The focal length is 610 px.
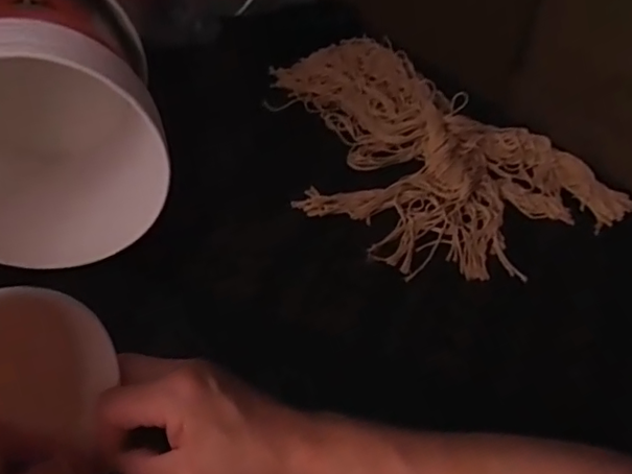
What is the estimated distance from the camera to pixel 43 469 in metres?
0.284

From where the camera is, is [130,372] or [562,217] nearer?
[130,372]

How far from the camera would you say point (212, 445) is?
301mm

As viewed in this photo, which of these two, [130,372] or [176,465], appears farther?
[130,372]

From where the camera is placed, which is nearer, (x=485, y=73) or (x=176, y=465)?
(x=176, y=465)

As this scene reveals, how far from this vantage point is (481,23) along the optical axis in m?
1.580

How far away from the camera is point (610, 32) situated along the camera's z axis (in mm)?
1206

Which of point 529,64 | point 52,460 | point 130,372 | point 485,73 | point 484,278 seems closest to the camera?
point 52,460

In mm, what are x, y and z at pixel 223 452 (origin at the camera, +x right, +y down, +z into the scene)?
(-47, 109, 301)

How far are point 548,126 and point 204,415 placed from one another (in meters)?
1.403

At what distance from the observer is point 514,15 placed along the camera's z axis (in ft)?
4.797

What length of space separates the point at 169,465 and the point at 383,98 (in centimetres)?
42.7

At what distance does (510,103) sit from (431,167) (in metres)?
1.075

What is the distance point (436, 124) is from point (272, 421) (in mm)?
362

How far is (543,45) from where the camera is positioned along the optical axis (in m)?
1.388

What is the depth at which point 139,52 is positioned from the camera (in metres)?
0.524

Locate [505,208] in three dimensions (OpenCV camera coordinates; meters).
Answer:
(0.164, -0.024, 0.529)

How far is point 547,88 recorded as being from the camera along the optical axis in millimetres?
1431

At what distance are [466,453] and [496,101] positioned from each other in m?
1.400

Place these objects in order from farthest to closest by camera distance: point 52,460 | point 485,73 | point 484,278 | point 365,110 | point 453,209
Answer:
point 485,73 → point 365,110 → point 453,209 → point 484,278 → point 52,460

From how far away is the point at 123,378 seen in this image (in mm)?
335

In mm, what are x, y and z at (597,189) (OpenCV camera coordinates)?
(249, -41, 542)

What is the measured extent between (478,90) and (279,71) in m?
1.065
